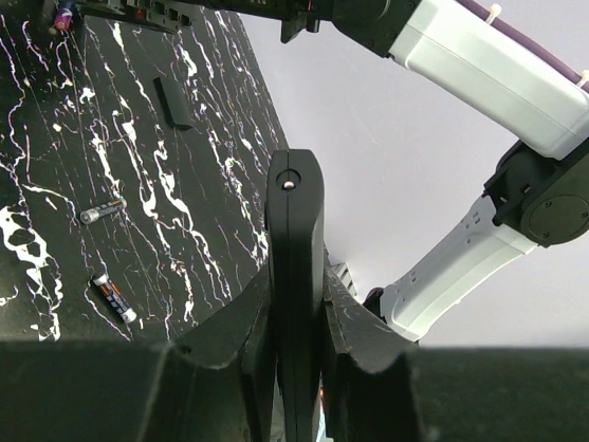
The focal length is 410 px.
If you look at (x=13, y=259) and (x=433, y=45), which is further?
(x=433, y=45)

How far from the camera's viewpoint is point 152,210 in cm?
38.7

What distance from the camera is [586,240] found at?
74.2cm

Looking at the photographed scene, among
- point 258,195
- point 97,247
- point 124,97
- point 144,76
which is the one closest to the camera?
point 97,247

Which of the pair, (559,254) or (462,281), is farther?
(559,254)

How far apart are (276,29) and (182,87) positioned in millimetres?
382

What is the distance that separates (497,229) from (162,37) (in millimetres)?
436

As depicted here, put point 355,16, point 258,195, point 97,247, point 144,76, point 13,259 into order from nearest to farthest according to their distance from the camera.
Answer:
point 13,259, point 355,16, point 97,247, point 144,76, point 258,195

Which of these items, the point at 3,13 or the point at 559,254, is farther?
the point at 559,254

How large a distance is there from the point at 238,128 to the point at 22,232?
0.383 meters

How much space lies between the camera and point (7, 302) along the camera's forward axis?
247 millimetres

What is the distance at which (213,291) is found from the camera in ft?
1.423

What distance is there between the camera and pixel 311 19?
304 mm

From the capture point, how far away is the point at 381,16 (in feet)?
0.948

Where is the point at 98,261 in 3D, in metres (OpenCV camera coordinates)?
(-0.149, 0.031, 0.315)

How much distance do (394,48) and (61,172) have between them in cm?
26.6

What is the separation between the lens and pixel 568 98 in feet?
1.036

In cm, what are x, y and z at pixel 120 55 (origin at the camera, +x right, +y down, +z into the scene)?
(-17.4, -16.5, 41.2)

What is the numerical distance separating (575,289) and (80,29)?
88.3 cm

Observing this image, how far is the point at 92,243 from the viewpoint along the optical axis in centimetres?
31.5

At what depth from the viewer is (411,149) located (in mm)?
788

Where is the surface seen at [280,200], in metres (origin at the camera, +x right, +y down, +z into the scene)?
(-0.003, -0.005, 0.091)

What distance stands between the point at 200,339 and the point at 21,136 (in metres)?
0.281
